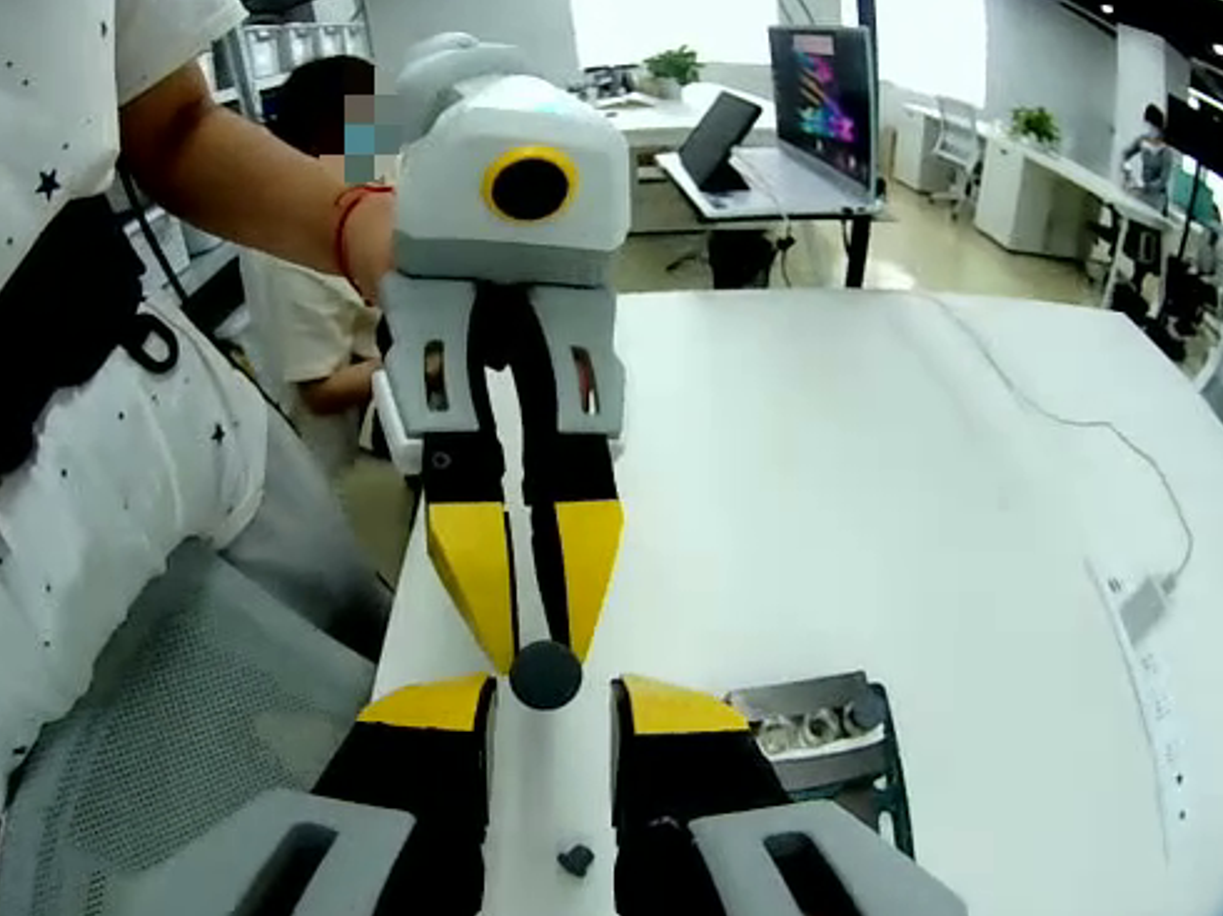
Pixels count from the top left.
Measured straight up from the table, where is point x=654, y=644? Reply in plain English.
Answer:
Its height is 0.000m.
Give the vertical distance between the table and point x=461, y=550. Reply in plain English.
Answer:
It's 0.201m up.
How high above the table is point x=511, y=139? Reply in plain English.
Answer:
Its height is 0.286m.
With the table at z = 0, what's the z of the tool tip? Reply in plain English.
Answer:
The tips are 0.183m up.
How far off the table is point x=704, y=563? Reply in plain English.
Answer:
It's 0.000m up.
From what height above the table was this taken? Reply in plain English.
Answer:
It's 0.311m up.
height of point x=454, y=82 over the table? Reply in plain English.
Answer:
It's 0.304m up.
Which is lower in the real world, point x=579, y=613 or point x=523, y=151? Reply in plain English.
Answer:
Point x=579, y=613 is lower.
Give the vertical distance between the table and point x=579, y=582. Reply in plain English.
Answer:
It's 0.184m up.
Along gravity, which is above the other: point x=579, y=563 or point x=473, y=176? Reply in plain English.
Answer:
It's point x=473, y=176.
